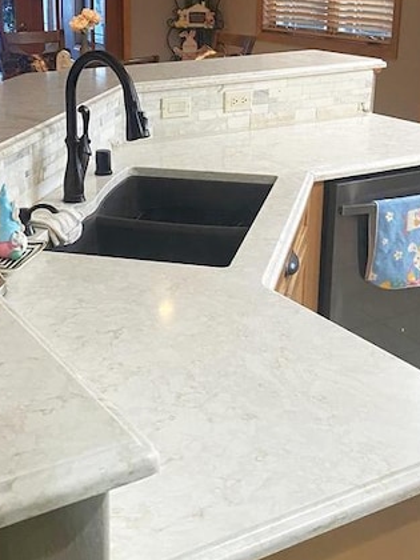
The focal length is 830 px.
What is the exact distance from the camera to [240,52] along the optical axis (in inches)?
226

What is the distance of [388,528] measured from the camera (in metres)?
1.08

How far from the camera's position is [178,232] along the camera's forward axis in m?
2.09

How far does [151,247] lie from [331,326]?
0.78 m

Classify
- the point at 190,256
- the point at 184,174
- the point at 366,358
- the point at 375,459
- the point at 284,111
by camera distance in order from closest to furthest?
the point at 375,459
the point at 366,358
the point at 190,256
the point at 184,174
the point at 284,111

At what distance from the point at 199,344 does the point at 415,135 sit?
1896mm

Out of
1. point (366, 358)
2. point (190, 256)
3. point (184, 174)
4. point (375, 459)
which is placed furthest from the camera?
point (184, 174)

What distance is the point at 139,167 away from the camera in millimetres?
2491

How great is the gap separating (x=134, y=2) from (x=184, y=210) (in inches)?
179

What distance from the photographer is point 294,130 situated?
3066 millimetres

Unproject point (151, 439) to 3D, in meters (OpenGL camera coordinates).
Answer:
(-0.08, -0.20, -1.10)

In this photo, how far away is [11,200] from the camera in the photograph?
1843 millimetres

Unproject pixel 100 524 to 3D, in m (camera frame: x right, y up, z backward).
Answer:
(-0.10, -0.21, -0.74)

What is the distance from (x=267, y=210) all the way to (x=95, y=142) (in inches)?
27.8

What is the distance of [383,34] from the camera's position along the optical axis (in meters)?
5.31

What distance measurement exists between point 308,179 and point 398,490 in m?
1.46

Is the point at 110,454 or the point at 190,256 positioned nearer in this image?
the point at 110,454

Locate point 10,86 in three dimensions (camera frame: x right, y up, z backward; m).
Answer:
(-0.64, 0.62, -2.60)

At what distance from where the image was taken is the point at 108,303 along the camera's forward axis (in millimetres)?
1532

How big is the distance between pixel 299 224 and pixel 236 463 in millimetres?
1208

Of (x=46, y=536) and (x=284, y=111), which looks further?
(x=284, y=111)

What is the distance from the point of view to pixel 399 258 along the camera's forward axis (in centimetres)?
261

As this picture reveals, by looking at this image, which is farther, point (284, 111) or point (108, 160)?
point (284, 111)
